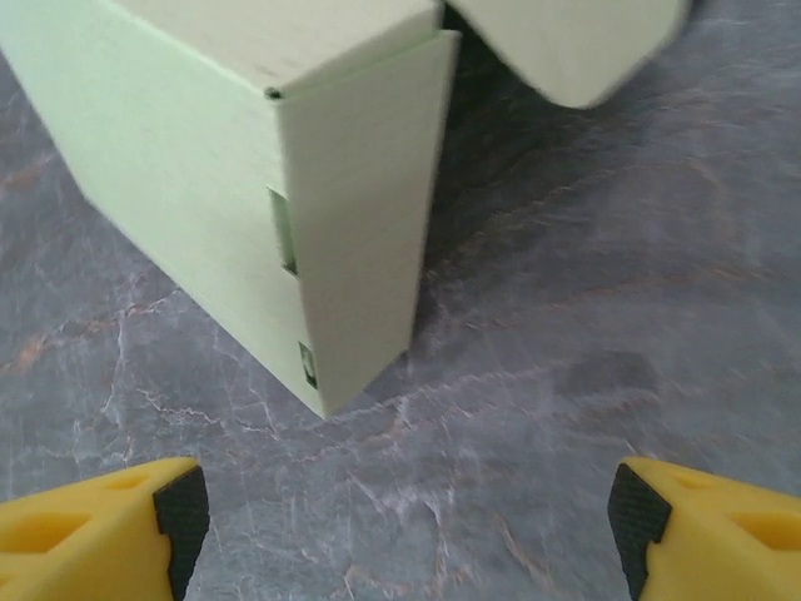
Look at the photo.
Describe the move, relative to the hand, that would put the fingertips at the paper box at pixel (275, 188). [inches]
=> 0.9 left, 2.1 up and 0.5 forward
